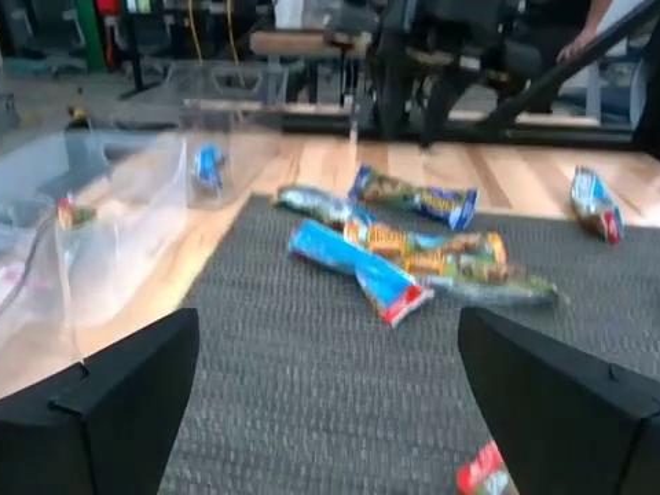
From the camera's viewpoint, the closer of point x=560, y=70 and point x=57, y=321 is point x=57, y=321.
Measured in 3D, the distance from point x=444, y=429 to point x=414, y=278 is 13 cm.
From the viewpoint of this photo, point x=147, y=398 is 7 cm away.
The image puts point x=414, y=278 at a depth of 36 cm.
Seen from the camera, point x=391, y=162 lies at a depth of 61 cm.
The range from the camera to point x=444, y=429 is 25 cm.
